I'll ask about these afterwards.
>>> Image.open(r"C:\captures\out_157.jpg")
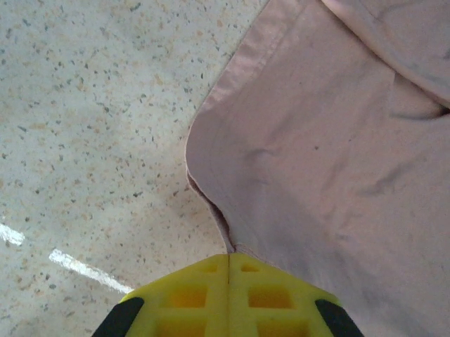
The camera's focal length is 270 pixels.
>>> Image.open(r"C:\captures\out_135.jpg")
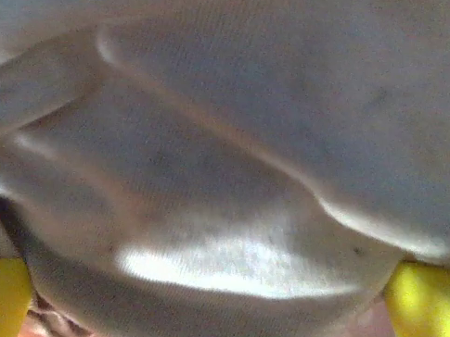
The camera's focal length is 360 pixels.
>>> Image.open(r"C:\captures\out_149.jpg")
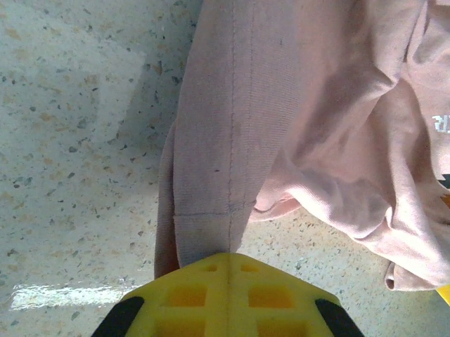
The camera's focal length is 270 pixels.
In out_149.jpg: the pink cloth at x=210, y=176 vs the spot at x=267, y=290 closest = The spot at x=267, y=290.
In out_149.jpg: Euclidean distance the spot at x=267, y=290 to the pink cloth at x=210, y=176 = 42 millimeters.
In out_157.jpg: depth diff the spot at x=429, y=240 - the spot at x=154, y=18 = 168 millimeters.
